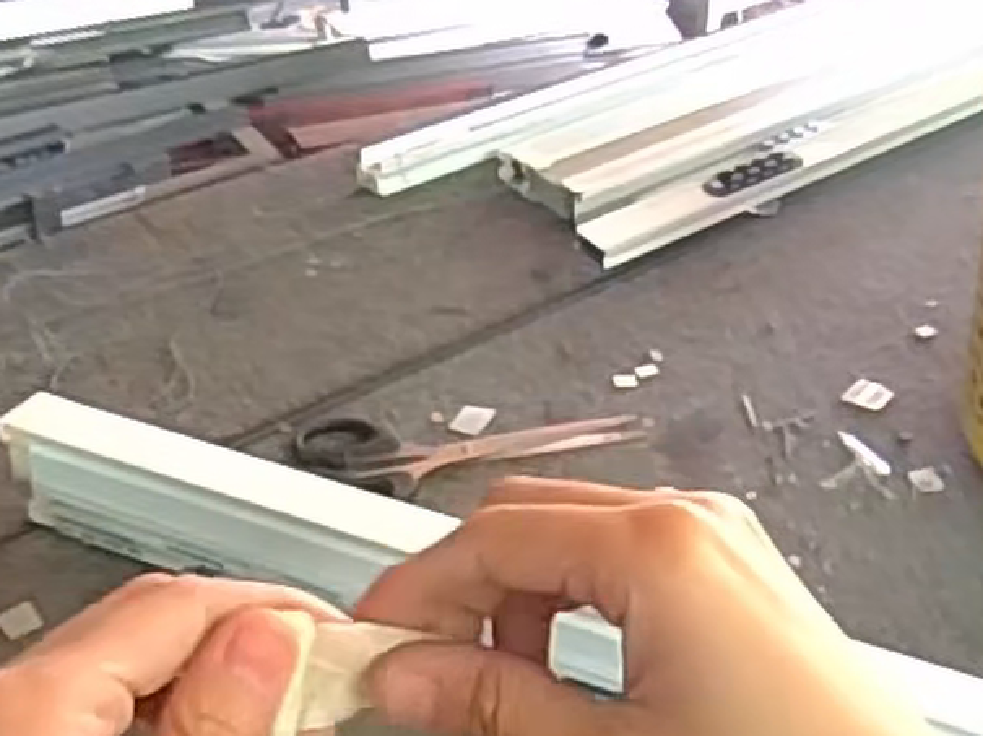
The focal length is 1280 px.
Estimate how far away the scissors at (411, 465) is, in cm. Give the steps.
Edge pixels: (291, 439), (644, 436)
Actual size across the view ≈ 17.5 cm
Size in pixels = √((644 − 291)² + (439 − 436)²) = 353 px
Distance = focal length × actual size / size in pixels = 1280 × 17.5 / 353 = 63.5 cm
